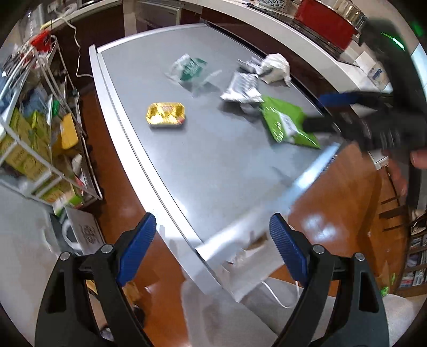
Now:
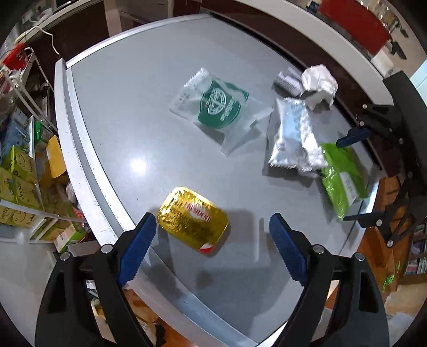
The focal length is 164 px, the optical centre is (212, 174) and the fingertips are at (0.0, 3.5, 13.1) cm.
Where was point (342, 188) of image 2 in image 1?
[280, 121]
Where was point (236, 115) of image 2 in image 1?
[199, 73]
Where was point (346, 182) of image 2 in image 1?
[284, 119]
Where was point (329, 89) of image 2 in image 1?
[279, 67]
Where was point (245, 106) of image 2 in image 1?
[205, 68]
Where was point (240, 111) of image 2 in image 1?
[201, 71]
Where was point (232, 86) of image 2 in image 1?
[198, 60]
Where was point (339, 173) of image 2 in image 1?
[279, 113]
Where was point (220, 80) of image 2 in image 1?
[193, 57]
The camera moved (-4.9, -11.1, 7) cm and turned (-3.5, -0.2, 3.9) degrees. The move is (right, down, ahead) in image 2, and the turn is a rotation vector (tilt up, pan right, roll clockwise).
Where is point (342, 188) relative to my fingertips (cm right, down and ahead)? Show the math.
Match in image 1: (280, 121)
Lens distortion: too large to triangulate
Estimated depth ≈ 13.0 cm
Right of the camera ≈ 13.5 cm
Down from the camera ≈ 1.5 cm
From the fingertips = (right, down, depth) - fingertips = (13.5, 1.5, 13.0) - (0.0, 3.5, 13.1) = (13.5, -2.0, -0.1) cm
Would closing now pinch that exact spot? no
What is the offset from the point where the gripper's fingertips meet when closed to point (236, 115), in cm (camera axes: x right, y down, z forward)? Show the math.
Match in image 1: (199, 73)
Lens distortion: too large to triangulate
Estimated depth ≈ 12.9 cm
Right of the camera ≈ 2.1 cm
Down from the camera ≈ -4.9 cm
From the fingertips = (right, down, depth) - fingertips = (2.1, -4.9, 12.9) - (0.0, 3.5, 13.1) = (2.1, -8.4, -0.2) cm
Would closing now pinch that exact spot? no
